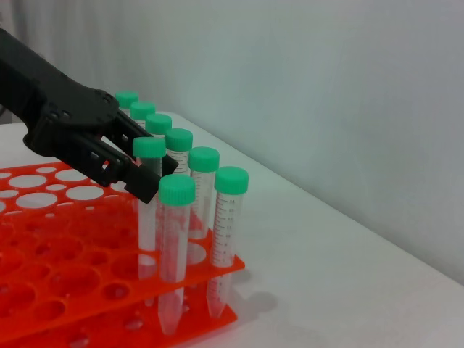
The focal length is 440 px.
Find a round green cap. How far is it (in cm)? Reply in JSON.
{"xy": [230, 181], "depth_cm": 24.8}
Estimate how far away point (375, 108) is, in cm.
43.2
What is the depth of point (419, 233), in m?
0.420
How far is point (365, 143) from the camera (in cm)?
44.9
